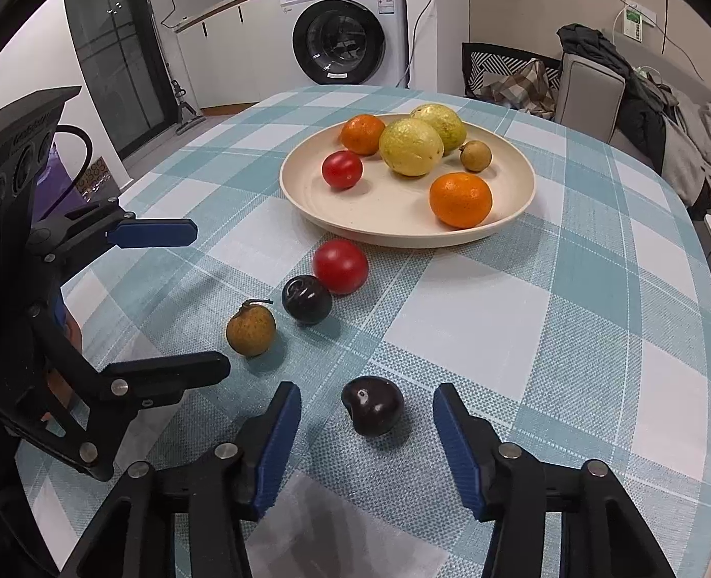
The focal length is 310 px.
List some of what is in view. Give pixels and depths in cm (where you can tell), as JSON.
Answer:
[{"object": "washing machine", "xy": [346, 30]}, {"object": "red tomato", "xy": [340, 266], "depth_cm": 16.9}, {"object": "cream plate", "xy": [392, 217], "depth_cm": 22.2}, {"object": "brown longan", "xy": [251, 329], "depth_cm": 14.6}, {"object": "dark plum", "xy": [306, 300], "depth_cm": 15.6}]

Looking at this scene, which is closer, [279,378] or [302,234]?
[279,378]

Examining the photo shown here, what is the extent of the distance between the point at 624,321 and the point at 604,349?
0.04 metres

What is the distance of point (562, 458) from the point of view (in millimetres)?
108

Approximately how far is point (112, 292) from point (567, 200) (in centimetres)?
41.5

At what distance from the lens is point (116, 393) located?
0.280 ft

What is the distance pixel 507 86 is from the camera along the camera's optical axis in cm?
123.8

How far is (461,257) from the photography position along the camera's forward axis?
0.19m

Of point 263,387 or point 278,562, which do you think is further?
point 263,387

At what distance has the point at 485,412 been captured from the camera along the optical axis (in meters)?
0.13

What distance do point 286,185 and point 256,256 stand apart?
0.06 metres

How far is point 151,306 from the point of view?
19.8cm

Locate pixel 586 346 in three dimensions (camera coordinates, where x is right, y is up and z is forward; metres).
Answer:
(0.134, -0.031, 0.142)

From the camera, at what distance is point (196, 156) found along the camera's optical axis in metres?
0.37

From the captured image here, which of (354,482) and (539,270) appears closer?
(354,482)

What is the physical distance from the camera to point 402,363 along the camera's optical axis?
0.15 meters

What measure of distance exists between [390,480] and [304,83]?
6.277ft

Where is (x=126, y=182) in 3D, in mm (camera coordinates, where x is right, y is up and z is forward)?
(-1269, 619, 1311)
